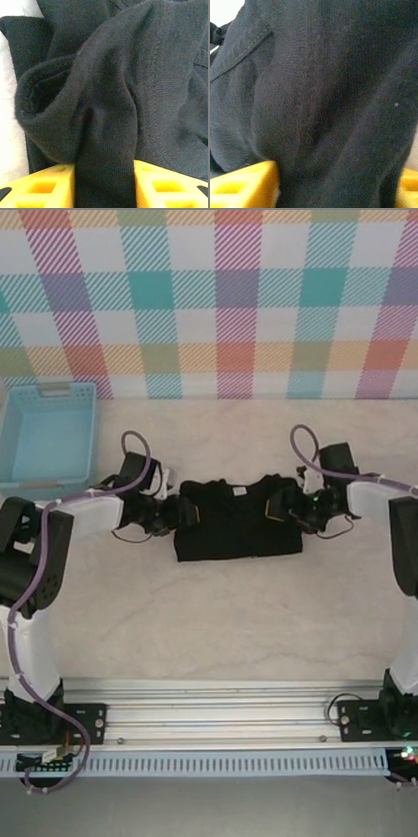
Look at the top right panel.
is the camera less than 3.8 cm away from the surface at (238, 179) No
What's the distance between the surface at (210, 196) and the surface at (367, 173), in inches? 2.2
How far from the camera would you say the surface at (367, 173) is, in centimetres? 6.1
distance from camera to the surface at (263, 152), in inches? 3.6
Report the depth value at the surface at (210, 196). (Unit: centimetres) 6.0
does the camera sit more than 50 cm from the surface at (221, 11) No
